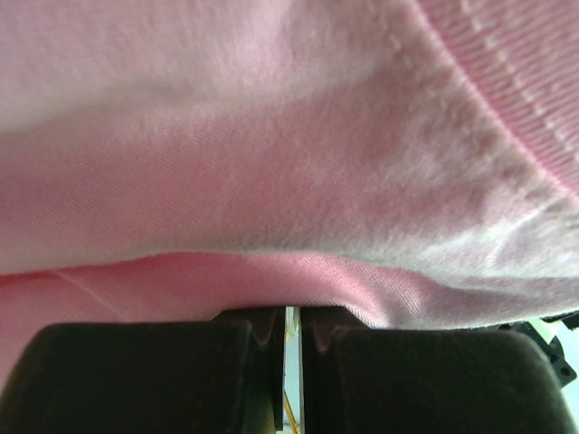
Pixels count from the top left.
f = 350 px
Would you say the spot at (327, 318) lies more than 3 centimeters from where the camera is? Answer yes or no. Yes.
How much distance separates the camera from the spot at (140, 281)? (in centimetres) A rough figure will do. Approx. 9 centimeters.
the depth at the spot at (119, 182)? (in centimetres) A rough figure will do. Approx. 8 centimeters.
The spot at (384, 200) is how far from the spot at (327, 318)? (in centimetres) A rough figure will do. Approx. 3 centimeters.
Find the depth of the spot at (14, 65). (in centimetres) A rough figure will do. Approx. 6 centimeters.
